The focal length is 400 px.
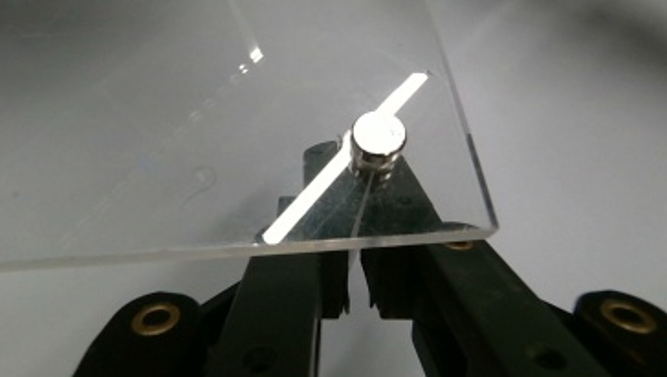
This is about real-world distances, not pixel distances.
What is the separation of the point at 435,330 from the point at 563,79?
0.555ft

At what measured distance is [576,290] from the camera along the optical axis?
0.458 feet

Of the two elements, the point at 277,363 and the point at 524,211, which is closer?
the point at 277,363

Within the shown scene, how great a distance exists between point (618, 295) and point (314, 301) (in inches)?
1.89

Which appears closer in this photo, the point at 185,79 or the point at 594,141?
the point at 185,79

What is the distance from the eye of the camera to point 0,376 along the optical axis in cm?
9.1

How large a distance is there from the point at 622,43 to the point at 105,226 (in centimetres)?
26.6

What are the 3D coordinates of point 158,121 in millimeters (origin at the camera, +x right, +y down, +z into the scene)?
(-59, -22, 131)

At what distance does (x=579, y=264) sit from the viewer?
14.5cm

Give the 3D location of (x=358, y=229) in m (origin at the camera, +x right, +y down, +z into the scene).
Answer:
(0.005, 0.008, 0.077)

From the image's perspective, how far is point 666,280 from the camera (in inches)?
5.93

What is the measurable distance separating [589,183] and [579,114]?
1.51 inches

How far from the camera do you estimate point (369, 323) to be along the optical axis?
0.385ft

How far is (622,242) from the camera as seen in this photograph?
0.154m

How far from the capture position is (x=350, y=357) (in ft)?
0.367

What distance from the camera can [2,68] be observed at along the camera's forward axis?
0.416ft
